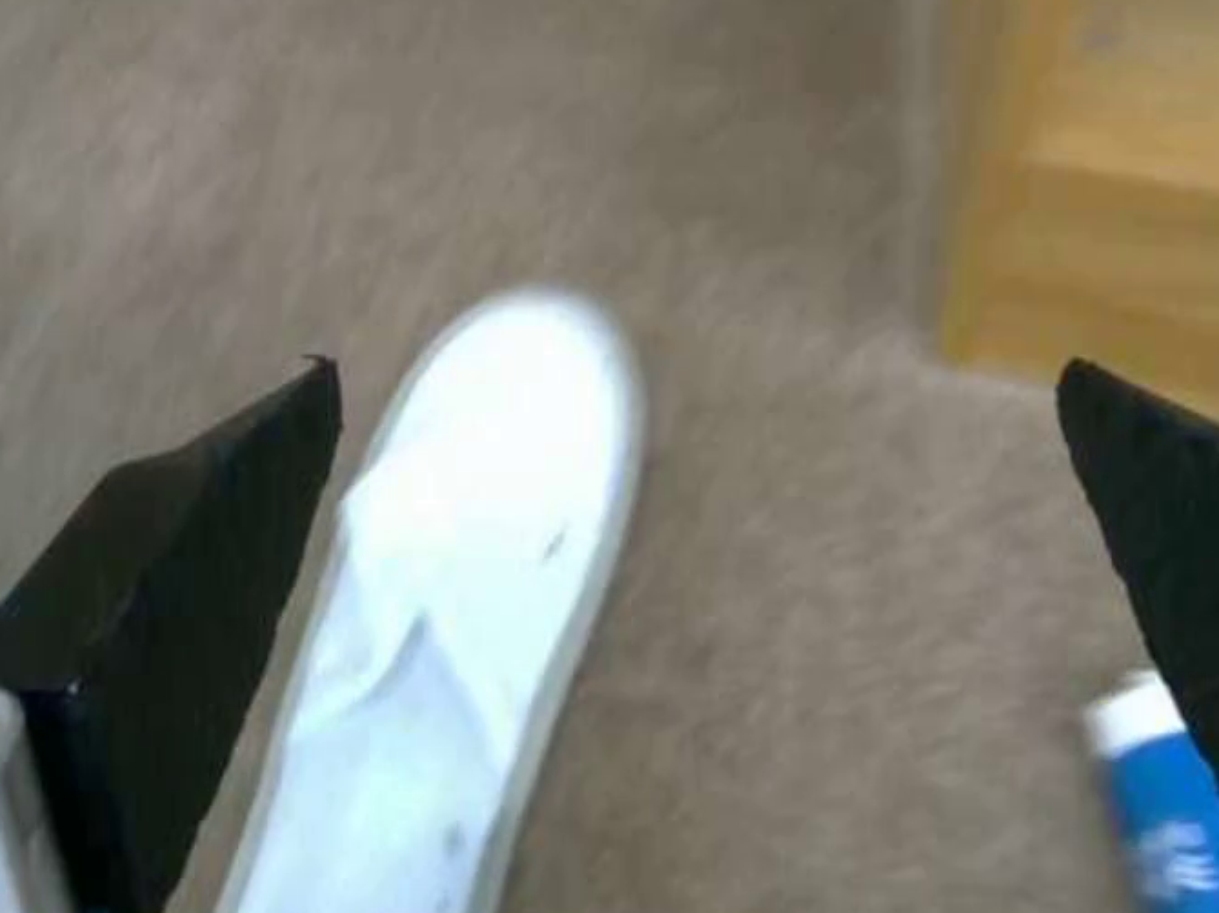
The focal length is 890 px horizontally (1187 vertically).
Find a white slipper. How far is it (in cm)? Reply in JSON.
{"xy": [488, 501], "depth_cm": 35.1}
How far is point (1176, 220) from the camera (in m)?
0.331
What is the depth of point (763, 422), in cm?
40.1
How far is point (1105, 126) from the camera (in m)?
0.343
